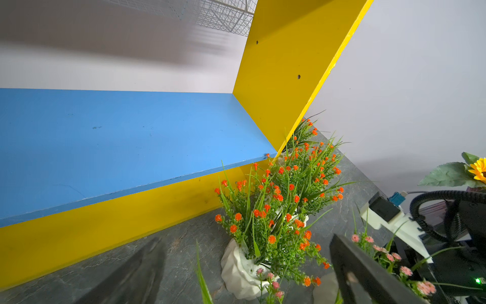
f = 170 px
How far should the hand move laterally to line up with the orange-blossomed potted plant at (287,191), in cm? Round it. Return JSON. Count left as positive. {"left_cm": -7}
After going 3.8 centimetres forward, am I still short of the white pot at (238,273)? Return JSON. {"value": true}
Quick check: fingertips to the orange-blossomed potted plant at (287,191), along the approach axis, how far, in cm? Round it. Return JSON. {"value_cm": 15}
